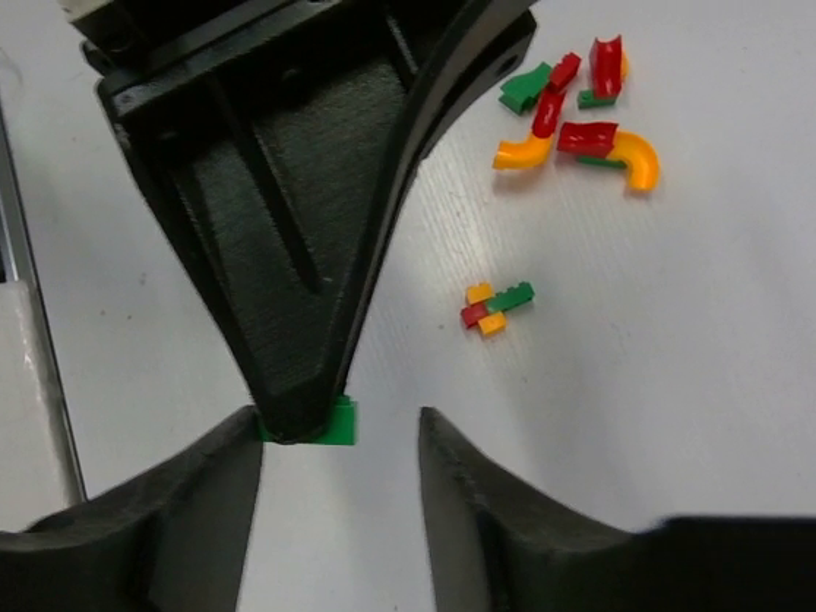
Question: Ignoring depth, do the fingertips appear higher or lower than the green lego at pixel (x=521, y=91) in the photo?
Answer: lower

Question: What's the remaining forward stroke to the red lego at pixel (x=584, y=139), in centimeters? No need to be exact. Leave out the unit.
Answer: 25

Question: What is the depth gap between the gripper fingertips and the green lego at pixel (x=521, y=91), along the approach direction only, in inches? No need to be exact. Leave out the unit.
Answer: 12

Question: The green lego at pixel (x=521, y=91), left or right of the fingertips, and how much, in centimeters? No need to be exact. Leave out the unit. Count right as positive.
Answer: +11

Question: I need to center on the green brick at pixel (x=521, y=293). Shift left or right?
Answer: right

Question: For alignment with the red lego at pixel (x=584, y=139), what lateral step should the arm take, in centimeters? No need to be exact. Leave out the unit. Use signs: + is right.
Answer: +15

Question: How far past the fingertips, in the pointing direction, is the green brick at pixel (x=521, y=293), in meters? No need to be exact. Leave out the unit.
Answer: 0.18

